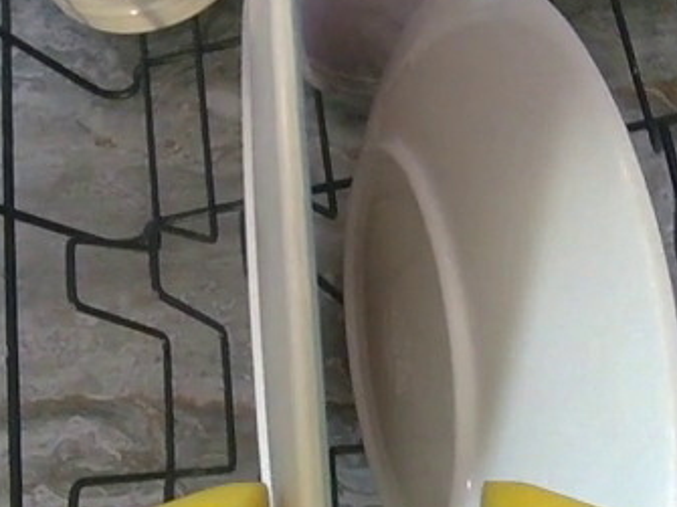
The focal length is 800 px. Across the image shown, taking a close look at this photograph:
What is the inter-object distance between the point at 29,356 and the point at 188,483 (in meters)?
0.10

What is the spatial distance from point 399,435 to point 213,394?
5.30 inches

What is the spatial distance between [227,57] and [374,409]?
201 millimetres

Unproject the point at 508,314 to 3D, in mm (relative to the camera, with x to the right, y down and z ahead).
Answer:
(33, 12, 154)

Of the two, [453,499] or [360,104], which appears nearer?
[453,499]

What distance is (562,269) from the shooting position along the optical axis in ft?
0.47

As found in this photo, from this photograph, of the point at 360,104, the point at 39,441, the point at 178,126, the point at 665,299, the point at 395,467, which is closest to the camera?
the point at 665,299

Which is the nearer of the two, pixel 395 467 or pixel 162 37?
pixel 395 467

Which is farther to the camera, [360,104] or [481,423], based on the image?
[360,104]

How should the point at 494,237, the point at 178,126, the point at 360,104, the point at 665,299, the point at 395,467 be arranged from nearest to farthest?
the point at 665,299 → the point at 494,237 → the point at 395,467 → the point at 360,104 → the point at 178,126

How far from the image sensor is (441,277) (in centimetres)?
17.1

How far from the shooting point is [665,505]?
131 mm

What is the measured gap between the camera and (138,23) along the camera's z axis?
345mm

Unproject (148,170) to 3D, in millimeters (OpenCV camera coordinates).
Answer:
(-87, -38, 367)

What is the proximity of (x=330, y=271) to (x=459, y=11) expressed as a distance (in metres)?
0.17

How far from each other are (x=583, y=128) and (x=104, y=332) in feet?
0.86

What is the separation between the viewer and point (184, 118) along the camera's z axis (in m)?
0.37

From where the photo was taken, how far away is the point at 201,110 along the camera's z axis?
363 mm

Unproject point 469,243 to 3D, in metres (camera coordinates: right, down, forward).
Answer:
(0.027, -0.002, 0.164)

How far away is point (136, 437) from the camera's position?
0.34 metres

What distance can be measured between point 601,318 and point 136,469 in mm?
250

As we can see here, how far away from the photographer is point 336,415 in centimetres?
32.0

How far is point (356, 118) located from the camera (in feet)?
1.15
